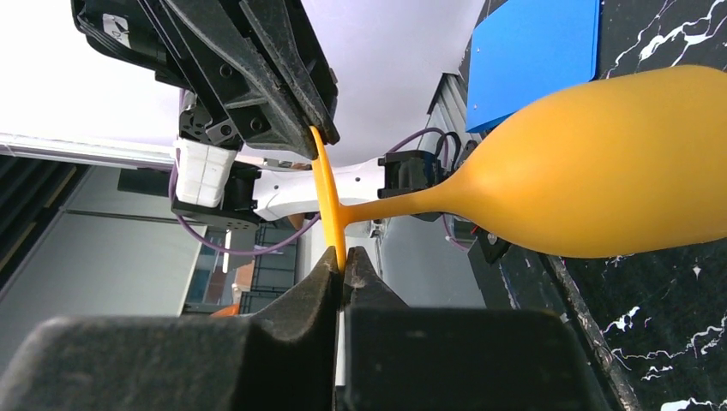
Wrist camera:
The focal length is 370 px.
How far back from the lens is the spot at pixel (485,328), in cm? 3.3 centimeters
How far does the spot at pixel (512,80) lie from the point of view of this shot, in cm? 46.9 centimeters
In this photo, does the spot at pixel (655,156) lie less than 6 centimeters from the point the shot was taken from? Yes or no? No
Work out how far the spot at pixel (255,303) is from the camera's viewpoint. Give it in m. 2.568 meters
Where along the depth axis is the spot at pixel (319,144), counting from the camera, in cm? 13.7 centimeters
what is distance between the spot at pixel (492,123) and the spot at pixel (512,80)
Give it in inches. 2.6 inches
